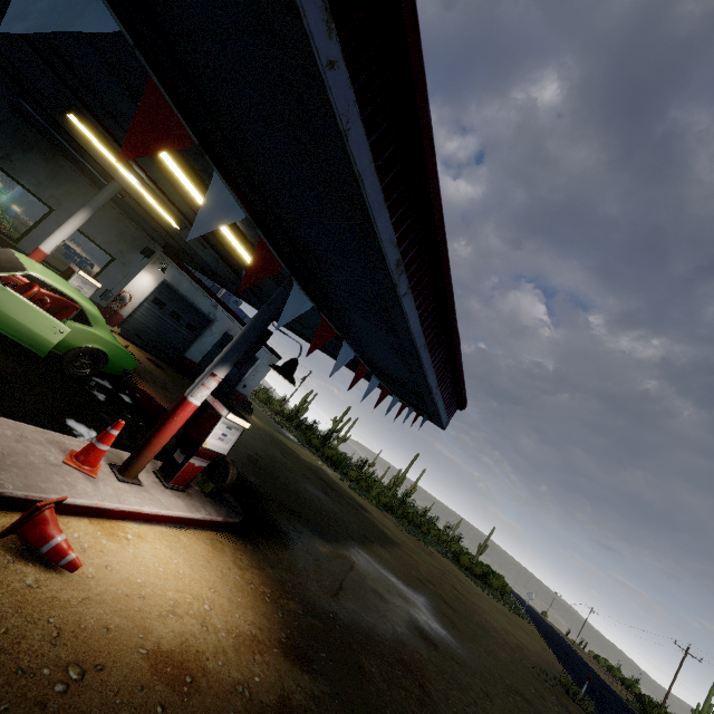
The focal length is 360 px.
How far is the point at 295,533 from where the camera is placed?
28.9 ft

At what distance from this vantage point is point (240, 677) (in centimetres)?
346

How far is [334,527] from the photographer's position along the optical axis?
12.3 meters

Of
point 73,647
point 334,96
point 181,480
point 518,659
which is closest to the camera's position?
point 334,96

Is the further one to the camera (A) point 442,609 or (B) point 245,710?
(A) point 442,609

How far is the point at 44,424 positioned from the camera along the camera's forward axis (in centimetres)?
527

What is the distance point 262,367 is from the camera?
23531mm

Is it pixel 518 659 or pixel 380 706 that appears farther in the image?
pixel 518 659

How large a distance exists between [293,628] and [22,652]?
133 inches

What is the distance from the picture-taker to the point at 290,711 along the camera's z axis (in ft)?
11.5

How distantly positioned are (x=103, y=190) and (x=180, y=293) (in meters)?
8.20

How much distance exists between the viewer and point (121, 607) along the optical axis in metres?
3.33

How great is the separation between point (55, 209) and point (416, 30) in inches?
559

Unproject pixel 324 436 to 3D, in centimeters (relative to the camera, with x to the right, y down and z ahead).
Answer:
(-446, 1082, 4841)

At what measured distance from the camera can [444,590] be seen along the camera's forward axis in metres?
17.2

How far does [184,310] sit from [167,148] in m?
17.7

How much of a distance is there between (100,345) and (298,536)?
633 cm

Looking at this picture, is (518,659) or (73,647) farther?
(518,659)

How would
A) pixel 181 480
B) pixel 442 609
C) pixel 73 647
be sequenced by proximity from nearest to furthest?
1. pixel 73 647
2. pixel 181 480
3. pixel 442 609

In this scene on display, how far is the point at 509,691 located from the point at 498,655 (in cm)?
345

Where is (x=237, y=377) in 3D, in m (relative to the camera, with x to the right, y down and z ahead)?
(-7.55, 1.30, 22.47)

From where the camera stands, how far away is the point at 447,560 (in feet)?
119

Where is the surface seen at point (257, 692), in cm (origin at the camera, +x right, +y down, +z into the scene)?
(-96, 324, 345)
